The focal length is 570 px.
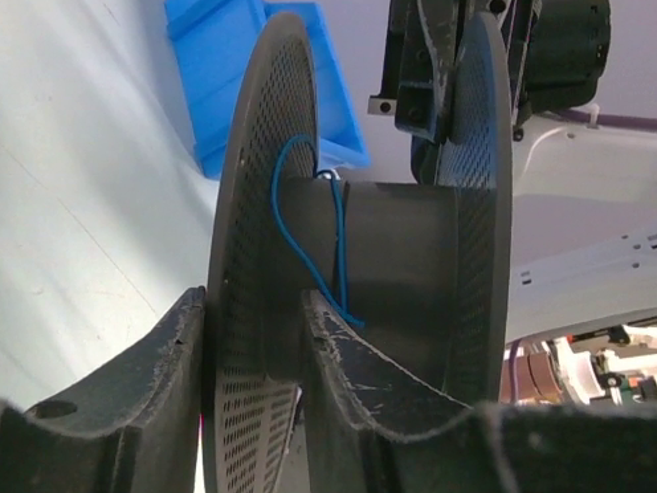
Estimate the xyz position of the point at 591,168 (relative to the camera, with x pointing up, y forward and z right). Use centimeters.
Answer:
(5.5, 42.4, 18.4)

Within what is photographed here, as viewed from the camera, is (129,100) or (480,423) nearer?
(480,423)

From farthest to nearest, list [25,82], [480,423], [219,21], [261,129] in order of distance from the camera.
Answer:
[219,21] > [25,82] > [261,129] > [480,423]

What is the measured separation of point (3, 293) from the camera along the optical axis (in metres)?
0.327

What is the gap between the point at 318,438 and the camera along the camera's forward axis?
3.75 inches

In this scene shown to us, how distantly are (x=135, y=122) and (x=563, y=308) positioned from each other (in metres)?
0.408

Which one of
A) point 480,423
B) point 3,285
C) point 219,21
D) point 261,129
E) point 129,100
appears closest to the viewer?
point 480,423

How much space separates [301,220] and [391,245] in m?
0.029

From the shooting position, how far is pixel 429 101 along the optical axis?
301 mm

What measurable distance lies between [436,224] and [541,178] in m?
0.279

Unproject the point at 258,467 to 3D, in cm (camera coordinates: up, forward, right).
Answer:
(-6.6, 17.2, -2.1)

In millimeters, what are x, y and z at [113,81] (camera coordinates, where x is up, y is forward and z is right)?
(144, 474, -188)

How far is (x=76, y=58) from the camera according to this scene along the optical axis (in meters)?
0.443

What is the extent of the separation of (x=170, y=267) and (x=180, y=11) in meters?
0.275

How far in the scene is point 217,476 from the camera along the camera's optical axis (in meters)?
0.135

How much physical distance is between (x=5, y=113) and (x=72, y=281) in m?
0.127

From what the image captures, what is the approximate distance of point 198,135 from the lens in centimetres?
54.3

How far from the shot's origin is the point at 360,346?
0.103 m

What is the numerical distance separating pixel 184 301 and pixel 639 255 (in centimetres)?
47.0

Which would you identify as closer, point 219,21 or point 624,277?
point 624,277

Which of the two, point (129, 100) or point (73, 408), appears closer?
point (73, 408)

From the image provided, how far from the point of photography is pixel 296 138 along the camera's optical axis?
0.197 m

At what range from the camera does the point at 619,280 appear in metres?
0.497
